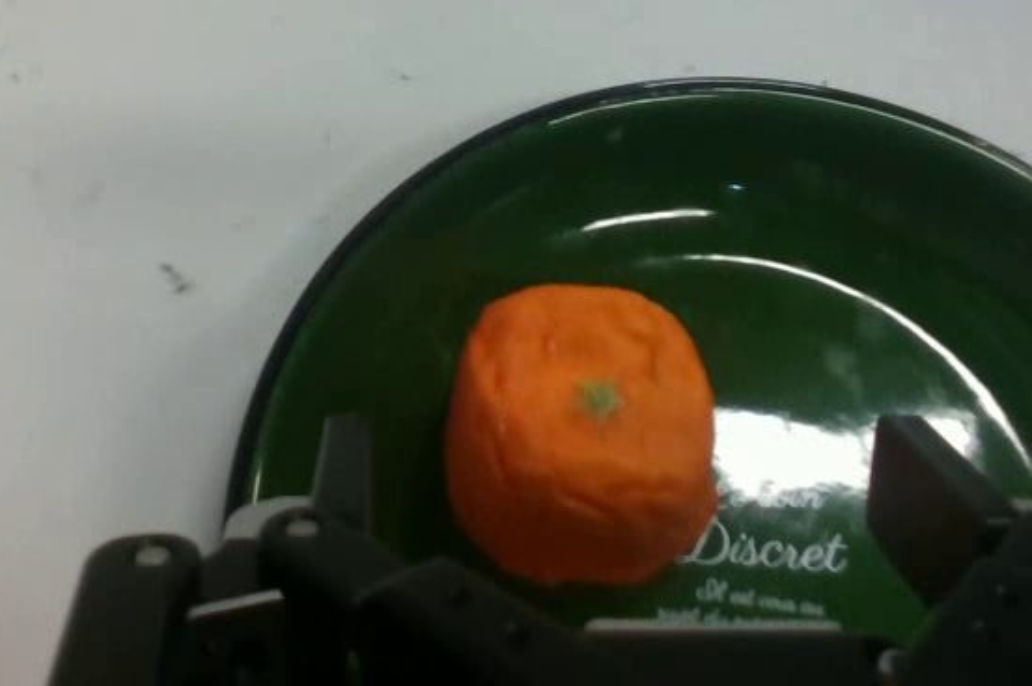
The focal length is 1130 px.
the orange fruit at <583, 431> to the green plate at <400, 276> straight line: 6.2 centimeters
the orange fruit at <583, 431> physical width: 5.6 centimeters
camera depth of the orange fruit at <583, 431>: 22.3 centimeters
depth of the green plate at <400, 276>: 26.3 centimeters
